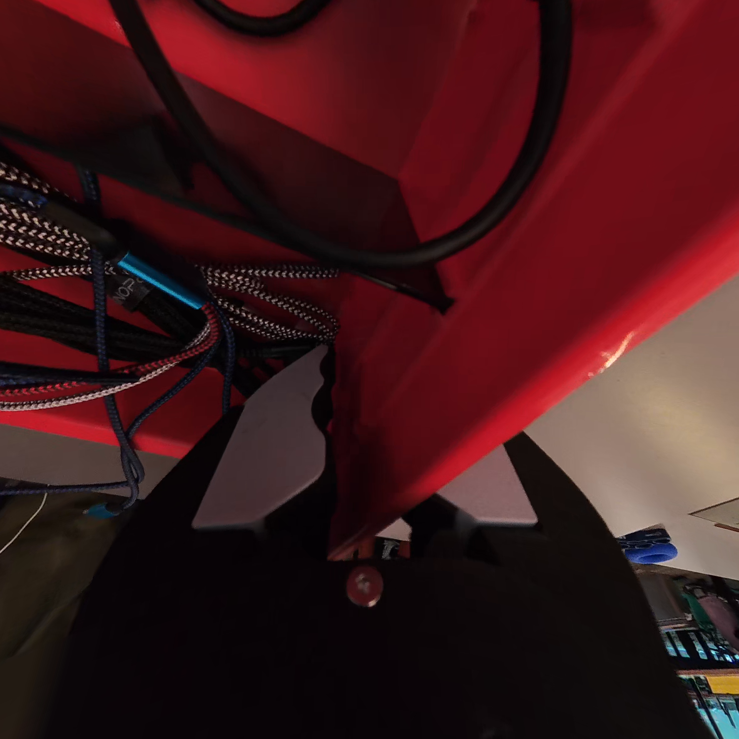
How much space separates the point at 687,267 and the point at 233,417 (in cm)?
9.7

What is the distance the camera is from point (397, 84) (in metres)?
0.10

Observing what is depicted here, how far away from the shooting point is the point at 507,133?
0.06 meters

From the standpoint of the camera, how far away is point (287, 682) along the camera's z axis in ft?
0.13

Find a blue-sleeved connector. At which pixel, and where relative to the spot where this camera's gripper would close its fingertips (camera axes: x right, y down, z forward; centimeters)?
[159,286], offset (-6.8, -2.1, -4.3)

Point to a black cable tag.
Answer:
[129,296]

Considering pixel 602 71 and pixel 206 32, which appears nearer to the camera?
pixel 602 71

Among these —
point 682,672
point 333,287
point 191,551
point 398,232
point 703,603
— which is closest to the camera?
point 191,551

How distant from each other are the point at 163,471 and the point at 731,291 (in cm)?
40.2

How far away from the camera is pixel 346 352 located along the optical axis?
0.434ft

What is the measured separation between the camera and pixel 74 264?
0.12m

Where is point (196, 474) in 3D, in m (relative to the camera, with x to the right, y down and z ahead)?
(-0.041, 0.025, 0.073)

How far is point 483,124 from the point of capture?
0.07 meters

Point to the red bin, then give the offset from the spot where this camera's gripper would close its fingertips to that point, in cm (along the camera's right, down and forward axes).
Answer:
(585, 254), offset (3.2, -1.0, -10.1)

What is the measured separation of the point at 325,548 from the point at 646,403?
0.22 m

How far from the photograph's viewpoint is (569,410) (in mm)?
210

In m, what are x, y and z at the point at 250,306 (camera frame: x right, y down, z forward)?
(-0.053, -0.028, 0.139)

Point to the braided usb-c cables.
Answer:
[259,304]

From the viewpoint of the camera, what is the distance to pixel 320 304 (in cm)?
14.7

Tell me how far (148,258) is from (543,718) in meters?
0.14

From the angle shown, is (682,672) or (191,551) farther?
(682,672)
